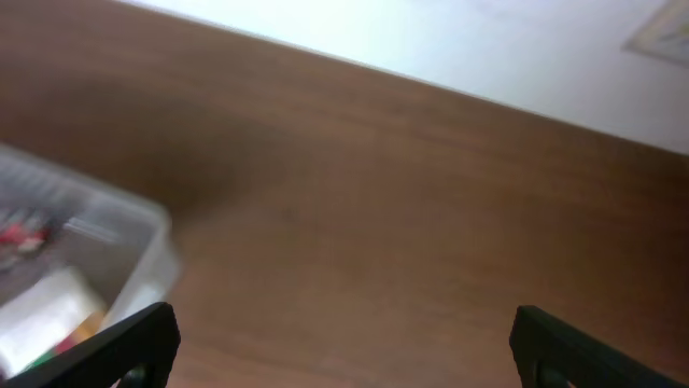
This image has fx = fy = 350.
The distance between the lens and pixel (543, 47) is 17.6 in.
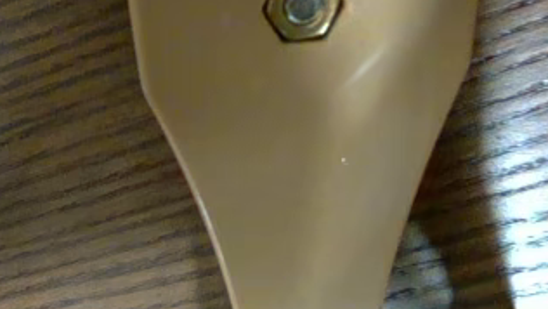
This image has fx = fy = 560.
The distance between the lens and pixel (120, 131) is 3.0 in.
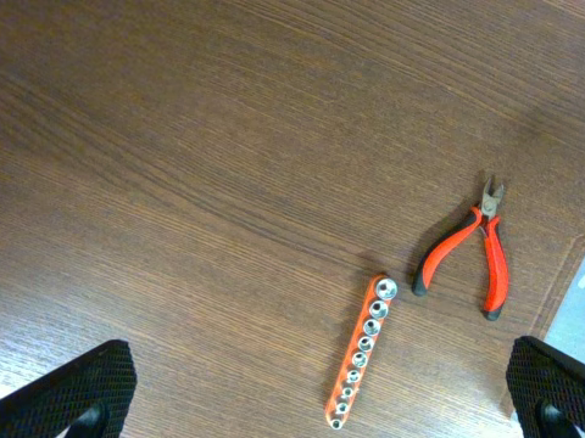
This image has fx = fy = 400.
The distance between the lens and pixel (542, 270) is 12.0 in.
